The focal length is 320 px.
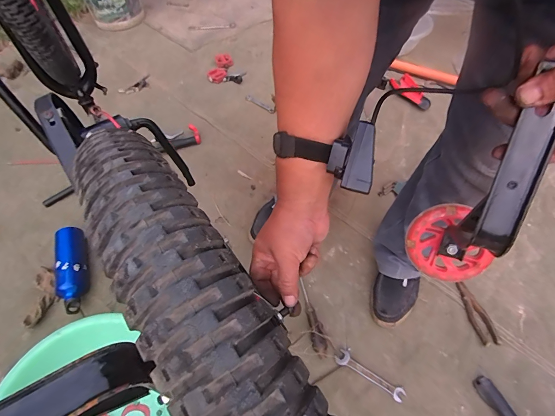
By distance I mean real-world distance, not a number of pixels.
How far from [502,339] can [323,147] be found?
0.731 m

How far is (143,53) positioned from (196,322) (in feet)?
5.739

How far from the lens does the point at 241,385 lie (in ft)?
0.388

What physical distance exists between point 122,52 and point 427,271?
173.5cm

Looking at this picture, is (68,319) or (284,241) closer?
(284,241)

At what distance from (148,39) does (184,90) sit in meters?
0.481

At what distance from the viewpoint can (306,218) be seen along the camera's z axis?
36.0 cm

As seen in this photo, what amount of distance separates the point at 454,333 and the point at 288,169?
2.190ft

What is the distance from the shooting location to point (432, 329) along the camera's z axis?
0.765 metres

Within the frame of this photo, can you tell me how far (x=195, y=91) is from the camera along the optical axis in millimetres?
1402

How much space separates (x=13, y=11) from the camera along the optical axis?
1.668ft

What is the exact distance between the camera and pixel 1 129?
129.8 centimetres

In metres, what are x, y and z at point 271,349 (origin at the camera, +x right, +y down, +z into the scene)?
(-0.002, 0.057, 0.129)

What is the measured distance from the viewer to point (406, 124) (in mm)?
1190

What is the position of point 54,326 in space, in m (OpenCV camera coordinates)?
(-0.560, 0.298, 0.805)

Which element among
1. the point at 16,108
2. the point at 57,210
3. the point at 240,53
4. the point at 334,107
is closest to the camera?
the point at 334,107

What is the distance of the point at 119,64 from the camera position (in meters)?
1.520

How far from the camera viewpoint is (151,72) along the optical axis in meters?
1.458

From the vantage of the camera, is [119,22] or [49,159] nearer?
[49,159]

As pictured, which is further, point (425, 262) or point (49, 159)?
point (49, 159)

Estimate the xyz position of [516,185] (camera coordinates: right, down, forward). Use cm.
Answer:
(21.1, -2.0, 28.4)

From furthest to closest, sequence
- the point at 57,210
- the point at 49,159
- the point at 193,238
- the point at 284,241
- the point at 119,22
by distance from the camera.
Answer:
the point at 119,22, the point at 49,159, the point at 57,210, the point at 284,241, the point at 193,238

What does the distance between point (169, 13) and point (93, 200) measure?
200.2cm
